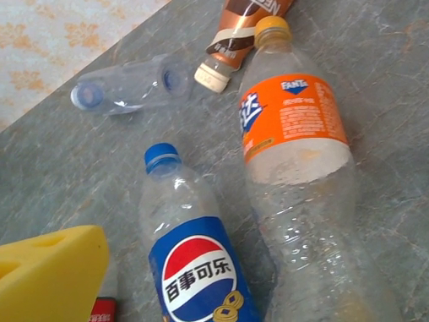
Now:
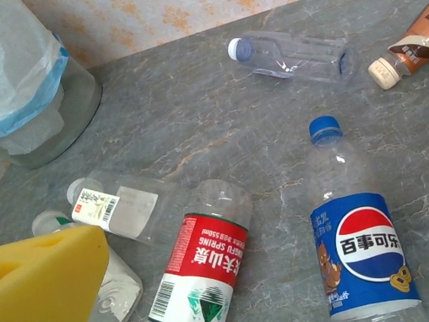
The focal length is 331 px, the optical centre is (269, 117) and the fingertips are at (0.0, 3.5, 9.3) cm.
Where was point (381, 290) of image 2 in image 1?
out of view
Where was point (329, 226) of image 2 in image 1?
[158, 273]
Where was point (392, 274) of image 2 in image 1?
[216, 308]
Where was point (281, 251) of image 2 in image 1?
[152, 305]
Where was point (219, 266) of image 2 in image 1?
out of view
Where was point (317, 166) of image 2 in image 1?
[150, 203]
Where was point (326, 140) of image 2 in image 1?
[159, 170]
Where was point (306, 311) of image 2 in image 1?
out of view
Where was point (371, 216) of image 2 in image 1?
[194, 247]
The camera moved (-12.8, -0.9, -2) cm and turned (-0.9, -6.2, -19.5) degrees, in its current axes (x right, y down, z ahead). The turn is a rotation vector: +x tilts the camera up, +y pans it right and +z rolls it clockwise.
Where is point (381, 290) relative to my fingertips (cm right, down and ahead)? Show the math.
Match in image 1: out of view, so can't triangulate
Depth: about 21.2 cm
Right of the camera: about 7.3 cm
Down from the camera: about 11.2 cm
From the fingertips = (right, down, depth) - fingertips = (7.3, 11.2, 21.2) - (0.0, 3.5, 9.3) = (7.3, 7.7, 11.9) cm
Between the fingers? no
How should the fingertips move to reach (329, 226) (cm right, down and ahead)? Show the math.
Match in image 1: (158, 273)
Lens distortion: small
Corrected for the turn = (158, 273) rotated by (0.9, 6.2, 19.5) degrees = (154, 223)
Shift in x = 154 - 329 = -175 px
Pixels from centre = 154 - 269 = -115 px
Depth = (focal length * move right - pixels from centre * move ahead) / shift = (331 * (-12.8) - (-115) * (-2)) / (-175) = (-4236.8 - 230) / (-175) = -4466.8 / (-175) = 25.5 cm
Right of the camera = (x - centre x) * depth / focal length = (329 - 269) * 25.5 / 331 = 4.6 cm
Down from the camera = (y - centre y) * depth / focal length = (226 - 117) * 25.5 / 331 = 8.4 cm
From the fingertips = (right, down, depth) - fingertips = (4.6, 8.4, 25.5) - (0.0, 3.5, 9.3) = (4.6, 4.9, 16.2) cm
Between the fingers? no
